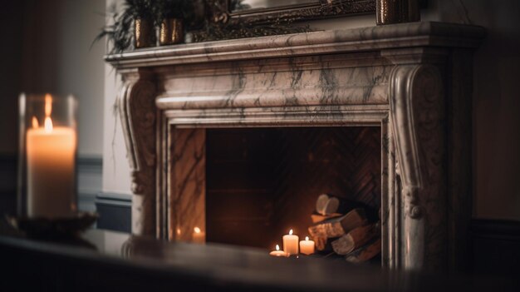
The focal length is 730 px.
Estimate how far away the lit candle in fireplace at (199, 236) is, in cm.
383.6
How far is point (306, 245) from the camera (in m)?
3.482
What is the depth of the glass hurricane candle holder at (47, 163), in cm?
120.0
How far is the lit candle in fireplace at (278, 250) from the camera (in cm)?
345.5
